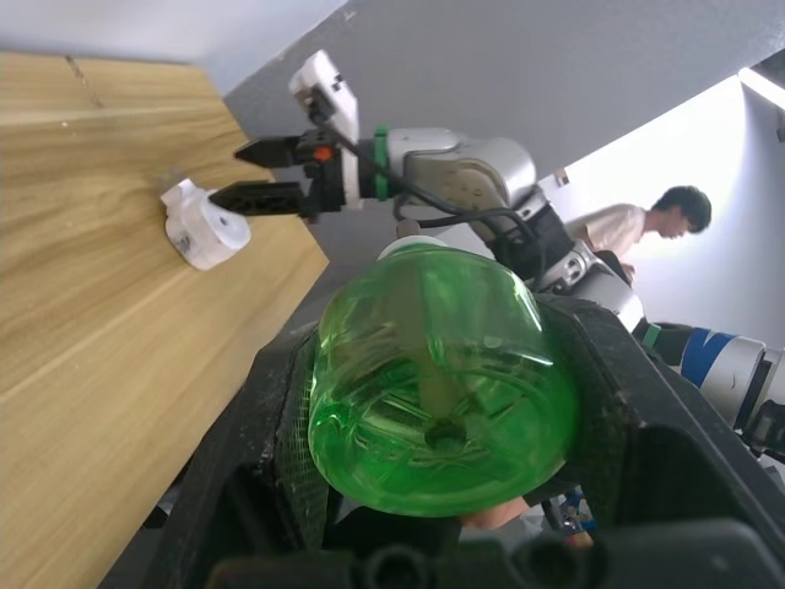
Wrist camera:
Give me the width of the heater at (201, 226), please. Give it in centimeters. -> I'd estimate 4 cm.
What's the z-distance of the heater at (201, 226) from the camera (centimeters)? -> 37 cm, roughly.
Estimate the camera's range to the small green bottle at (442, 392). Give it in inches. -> 3 in from the camera.
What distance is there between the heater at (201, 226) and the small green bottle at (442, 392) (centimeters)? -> Close to 34 cm.
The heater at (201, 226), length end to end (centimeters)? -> Probably 7 cm.
